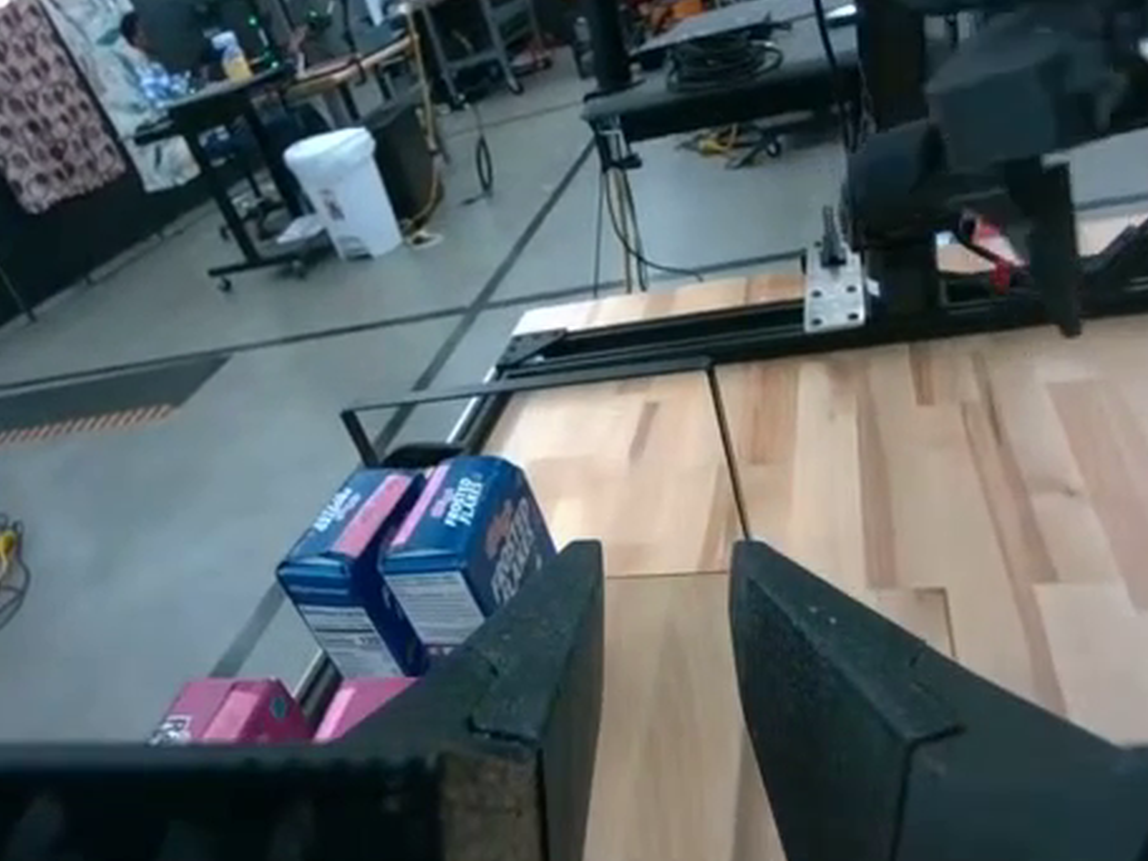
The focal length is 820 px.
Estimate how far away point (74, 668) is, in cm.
209.9
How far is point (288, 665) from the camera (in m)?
1.888
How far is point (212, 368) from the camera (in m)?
3.635
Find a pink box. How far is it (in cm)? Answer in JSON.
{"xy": [225, 711], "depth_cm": 28.3}
